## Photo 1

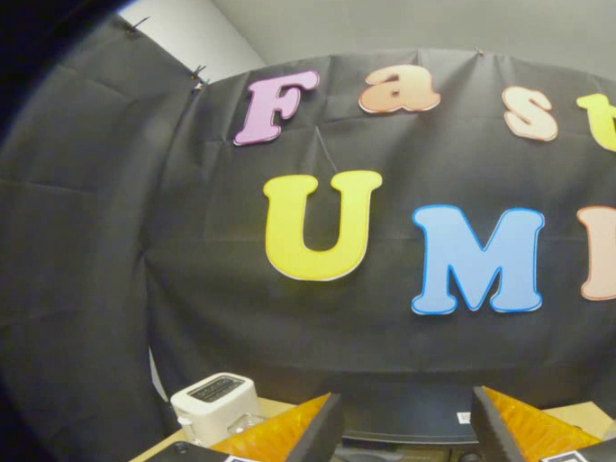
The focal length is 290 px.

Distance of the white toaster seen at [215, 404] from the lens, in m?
approximately 0.505m

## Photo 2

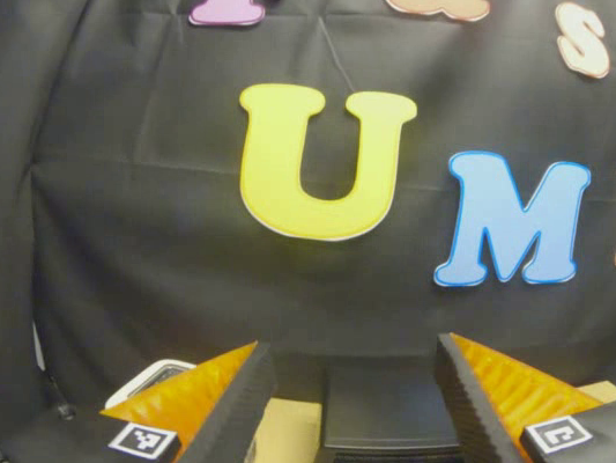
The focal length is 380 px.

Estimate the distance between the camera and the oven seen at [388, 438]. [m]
approximately 0.419m

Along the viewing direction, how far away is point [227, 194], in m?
approximately 0.722m

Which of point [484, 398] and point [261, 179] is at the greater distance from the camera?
point [261, 179]

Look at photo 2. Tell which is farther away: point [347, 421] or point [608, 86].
point [608, 86]

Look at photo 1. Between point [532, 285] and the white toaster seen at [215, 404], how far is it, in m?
approximately 0.846m

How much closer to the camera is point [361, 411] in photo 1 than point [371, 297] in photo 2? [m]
0.303m

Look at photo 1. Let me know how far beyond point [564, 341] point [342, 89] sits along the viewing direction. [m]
approximately 0.374m

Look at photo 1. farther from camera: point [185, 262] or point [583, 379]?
point [185, 262]

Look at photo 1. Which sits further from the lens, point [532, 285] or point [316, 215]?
point [316, 215]

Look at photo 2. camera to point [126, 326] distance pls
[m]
approximately 0.776m

